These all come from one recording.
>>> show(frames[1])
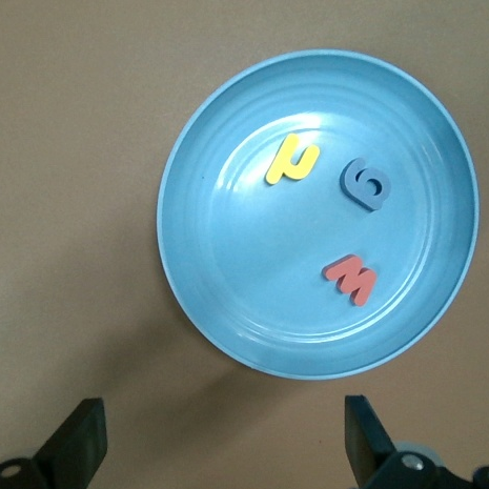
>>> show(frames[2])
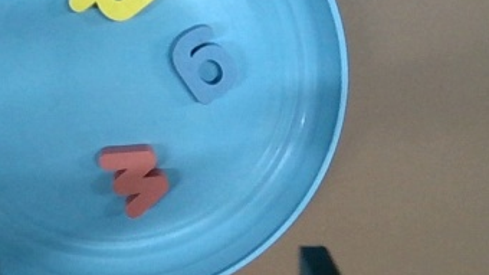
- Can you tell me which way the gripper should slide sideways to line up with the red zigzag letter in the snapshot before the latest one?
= right
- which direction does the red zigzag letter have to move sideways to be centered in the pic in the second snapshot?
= right
